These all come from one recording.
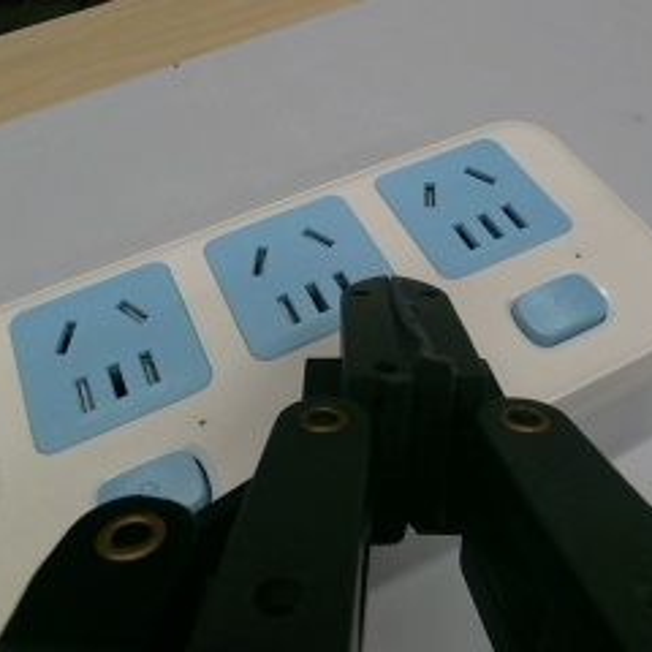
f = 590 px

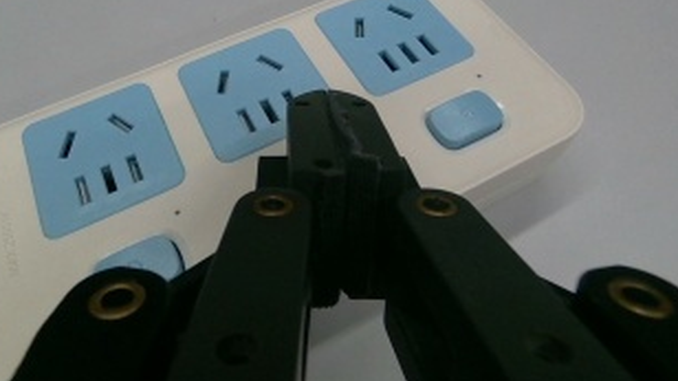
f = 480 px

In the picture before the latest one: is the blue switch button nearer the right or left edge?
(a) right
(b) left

a

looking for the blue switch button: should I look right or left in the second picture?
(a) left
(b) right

b

